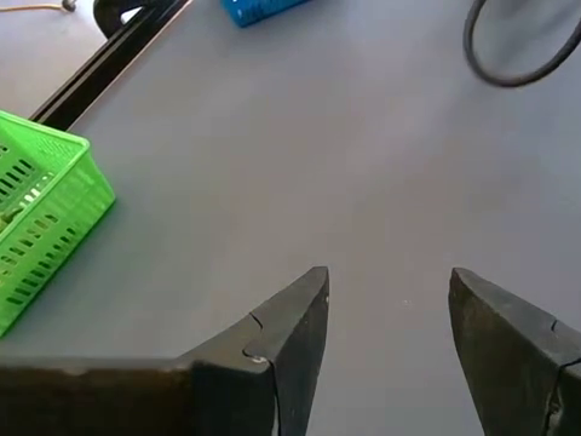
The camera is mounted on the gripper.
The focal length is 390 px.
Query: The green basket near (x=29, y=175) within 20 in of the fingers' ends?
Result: yes
